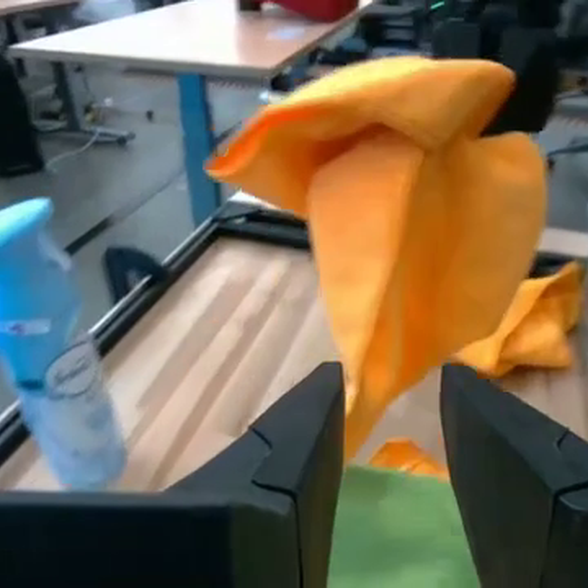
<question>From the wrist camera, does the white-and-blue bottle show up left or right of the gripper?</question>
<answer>Left.</answer>
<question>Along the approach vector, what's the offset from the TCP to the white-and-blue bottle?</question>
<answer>21.3 cm.</answer>
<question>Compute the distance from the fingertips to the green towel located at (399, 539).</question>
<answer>28.2 cm.</answer>
